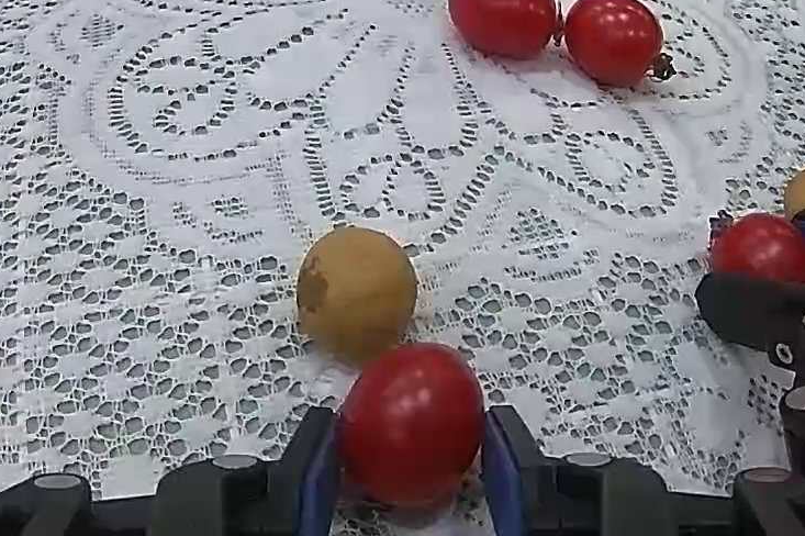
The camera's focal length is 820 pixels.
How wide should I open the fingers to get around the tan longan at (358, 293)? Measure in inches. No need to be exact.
1 in
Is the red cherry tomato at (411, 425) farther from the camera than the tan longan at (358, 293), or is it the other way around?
the tan longan
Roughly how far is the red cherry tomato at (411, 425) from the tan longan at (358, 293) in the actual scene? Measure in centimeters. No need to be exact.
4 cm
